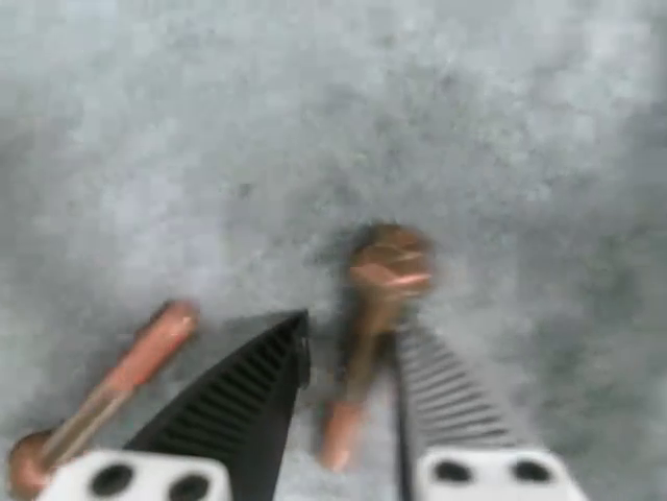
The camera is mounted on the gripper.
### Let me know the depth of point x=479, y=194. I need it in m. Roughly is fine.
About 0.10 m.

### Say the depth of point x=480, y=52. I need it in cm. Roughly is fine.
About 9 cm.

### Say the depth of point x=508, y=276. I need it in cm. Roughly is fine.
About 11 cm.

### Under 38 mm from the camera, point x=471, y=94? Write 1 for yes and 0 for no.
0

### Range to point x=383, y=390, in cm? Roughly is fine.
About 13 cm.

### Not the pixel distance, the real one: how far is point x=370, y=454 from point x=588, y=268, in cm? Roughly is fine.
About 8 cm.

